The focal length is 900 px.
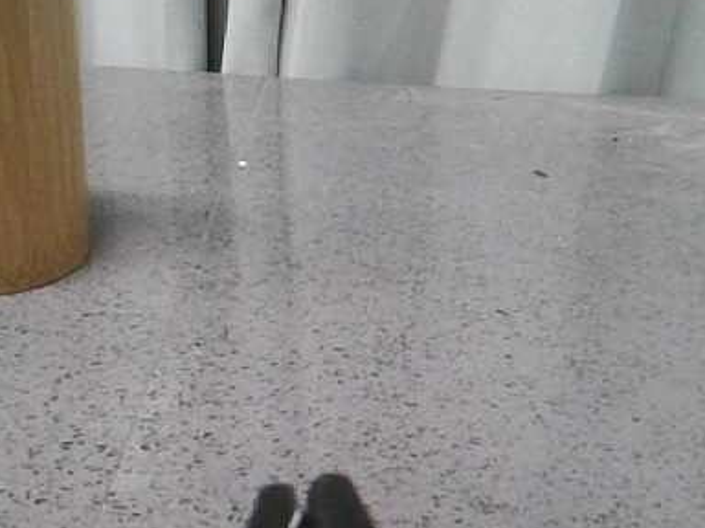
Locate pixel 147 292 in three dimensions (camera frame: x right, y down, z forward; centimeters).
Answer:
(-7.7, 1.1, 33.6)

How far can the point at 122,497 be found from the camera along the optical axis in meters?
0.23

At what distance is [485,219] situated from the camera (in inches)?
16.95

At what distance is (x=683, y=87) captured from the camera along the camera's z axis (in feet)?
2.28

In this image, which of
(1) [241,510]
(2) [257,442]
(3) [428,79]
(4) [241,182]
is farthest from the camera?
(3) [428,79]

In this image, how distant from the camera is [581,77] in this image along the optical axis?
26.33 inches

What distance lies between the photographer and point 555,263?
0.39 m

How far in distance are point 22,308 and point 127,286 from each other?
40 millimetres

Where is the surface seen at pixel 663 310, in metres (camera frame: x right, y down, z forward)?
(0.118, 0.018, 0.352)

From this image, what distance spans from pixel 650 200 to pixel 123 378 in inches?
11.67

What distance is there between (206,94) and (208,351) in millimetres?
336

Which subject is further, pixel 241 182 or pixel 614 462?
pixel 241 182

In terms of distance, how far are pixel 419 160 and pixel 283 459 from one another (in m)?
0.29

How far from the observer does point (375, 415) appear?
10.73 inches

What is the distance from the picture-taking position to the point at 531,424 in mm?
275

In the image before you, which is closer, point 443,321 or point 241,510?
point 241,510

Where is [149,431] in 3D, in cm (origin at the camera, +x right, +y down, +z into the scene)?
(-5.8, 4.8, 25.6)

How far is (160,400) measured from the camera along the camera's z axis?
27.1cm

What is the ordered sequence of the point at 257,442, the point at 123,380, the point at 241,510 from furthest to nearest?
the point at 123,380
the point at 257,442
the point at 241,510

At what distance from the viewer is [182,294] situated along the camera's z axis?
33.7cm

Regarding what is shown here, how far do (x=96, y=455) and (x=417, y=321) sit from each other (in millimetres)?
132

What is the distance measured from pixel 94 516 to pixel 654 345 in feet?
0.67

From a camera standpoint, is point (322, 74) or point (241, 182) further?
point (322, 74)
